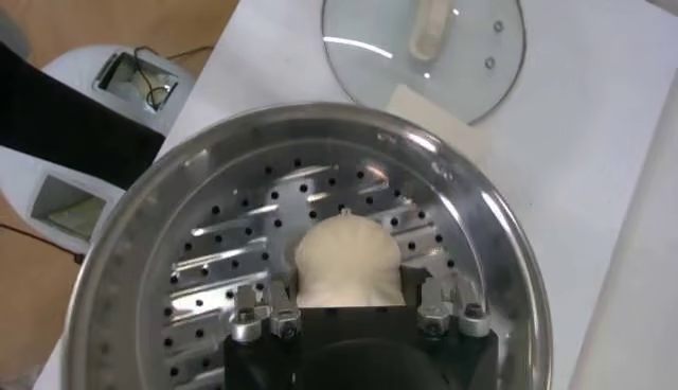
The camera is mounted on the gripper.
The estimated depth of the baozi at pixel x=349, y=260 from the camera is 23 cm.
The estimated depth of point x=107, y=89 from the camera is 100 cm.
The estimated depth of point x=629, y=65 from the camera is 49 cm.
The estimated depth of point x=494, y=17 from the camera is 48 cm.
